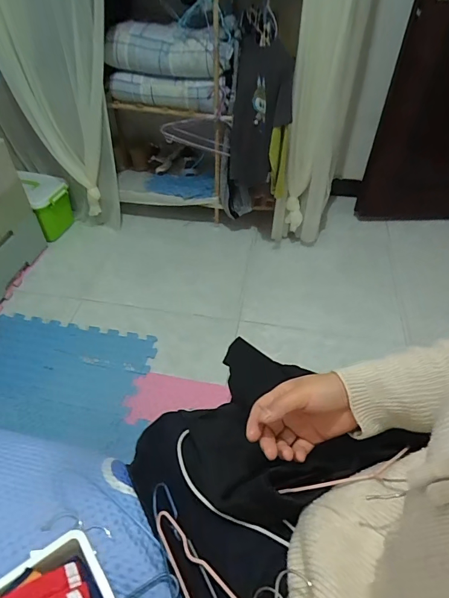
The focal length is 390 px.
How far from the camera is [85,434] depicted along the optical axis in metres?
1.048

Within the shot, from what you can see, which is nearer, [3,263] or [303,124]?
[303,124]

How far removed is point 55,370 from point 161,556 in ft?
2.803

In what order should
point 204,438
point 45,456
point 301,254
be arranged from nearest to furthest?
1. point 204,438
2. point 45,456
3. point 301,254

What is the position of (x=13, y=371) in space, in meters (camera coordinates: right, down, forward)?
(-0.648, 0.222, 1.185)

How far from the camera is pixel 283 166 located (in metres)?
1.366

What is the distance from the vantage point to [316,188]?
159.5cm

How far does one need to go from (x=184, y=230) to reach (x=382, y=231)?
0.932 meters

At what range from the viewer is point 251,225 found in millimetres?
1847

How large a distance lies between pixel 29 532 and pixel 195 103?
1503 mm

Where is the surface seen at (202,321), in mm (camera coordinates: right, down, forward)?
(-79, 79, 1386)

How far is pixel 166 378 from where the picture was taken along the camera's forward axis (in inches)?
47.55

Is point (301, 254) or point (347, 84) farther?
point (301, 254)

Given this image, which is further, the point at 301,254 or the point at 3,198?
the point at 301,254

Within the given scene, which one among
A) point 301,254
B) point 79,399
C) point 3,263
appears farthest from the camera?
point 301,254

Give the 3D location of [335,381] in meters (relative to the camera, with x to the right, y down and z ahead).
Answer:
(0.116, 0.087, 0.405)

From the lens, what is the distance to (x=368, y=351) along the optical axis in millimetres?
1433

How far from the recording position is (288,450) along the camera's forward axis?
397 mm

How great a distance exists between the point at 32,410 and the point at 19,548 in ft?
2.241

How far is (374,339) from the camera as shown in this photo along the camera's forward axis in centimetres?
147.2

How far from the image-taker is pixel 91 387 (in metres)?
1.166

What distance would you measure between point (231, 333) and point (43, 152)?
103.8 centimetres

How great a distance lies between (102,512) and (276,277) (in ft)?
3.914
